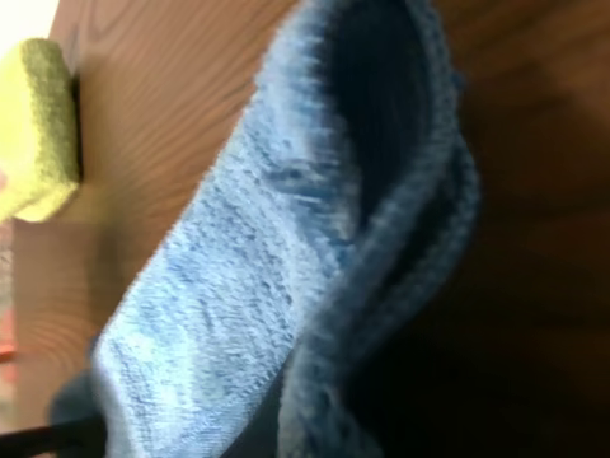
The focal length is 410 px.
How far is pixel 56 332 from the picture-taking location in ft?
1.328

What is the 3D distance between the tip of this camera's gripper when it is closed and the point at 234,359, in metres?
0.035

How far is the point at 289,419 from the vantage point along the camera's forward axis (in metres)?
0.062

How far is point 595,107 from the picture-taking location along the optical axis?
0.194 ft

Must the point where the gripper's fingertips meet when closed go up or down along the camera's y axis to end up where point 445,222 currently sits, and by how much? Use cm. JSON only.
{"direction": "up", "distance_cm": 3.6}

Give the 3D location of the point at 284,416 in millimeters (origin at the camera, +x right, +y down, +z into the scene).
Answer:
(-3, 29, 63)

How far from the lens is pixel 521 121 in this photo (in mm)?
68

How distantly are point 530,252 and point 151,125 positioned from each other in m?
0.185

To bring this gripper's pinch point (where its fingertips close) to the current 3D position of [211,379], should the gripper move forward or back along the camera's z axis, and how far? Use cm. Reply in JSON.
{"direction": "forward", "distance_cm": 3.6}

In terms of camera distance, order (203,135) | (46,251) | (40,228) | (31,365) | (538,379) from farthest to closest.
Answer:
(31,365) → (40,228) → (46,251) → (203,135) → (538,379)

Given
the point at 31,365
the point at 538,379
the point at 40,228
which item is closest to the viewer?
the point at 538,379

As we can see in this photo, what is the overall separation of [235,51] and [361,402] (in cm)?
12.1

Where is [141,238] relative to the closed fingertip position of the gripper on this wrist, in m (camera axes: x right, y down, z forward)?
(-0.087, -0.030, 0.119)

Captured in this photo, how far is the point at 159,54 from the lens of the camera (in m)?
0.196

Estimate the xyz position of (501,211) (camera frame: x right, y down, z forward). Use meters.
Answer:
(0.034, -0.003, 0.070)

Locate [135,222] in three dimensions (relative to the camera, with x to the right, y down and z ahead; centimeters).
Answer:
(-9.0, -0.4, 22.1)

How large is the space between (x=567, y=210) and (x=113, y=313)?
0.819ft

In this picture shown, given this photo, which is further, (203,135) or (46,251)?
(46,251)

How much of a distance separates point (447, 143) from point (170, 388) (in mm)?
131

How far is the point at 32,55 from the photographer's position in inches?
12.81

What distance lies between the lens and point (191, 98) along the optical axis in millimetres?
168

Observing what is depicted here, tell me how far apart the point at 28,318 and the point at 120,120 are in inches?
17.92

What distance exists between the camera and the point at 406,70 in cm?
7.7

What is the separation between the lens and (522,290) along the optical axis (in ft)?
0.222

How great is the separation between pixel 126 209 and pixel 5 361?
3.052 feet

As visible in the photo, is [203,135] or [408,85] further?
[203,135]

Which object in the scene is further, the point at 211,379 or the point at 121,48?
the point at 121,48
